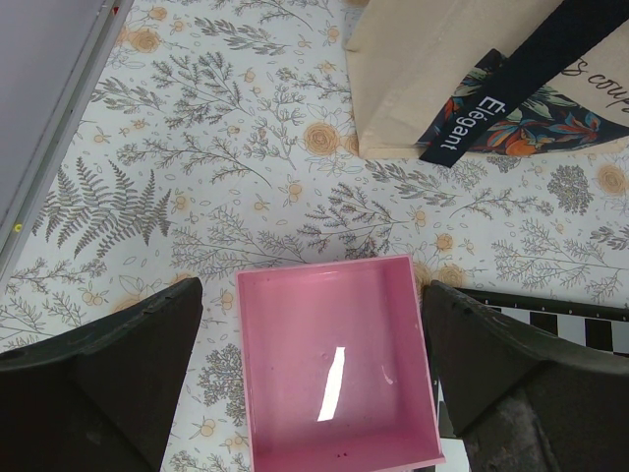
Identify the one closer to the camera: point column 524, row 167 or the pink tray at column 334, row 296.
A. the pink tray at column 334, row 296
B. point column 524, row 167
A
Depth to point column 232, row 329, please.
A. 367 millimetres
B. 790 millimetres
A
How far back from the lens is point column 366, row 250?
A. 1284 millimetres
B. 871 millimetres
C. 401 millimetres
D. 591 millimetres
C
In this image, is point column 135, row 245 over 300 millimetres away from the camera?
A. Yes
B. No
A
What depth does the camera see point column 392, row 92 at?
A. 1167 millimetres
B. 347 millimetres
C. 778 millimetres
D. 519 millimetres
B
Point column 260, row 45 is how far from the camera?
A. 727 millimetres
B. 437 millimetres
B
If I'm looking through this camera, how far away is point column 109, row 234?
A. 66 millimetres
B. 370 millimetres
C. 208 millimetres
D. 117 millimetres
B
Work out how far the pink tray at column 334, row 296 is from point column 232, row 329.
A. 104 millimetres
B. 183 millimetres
A
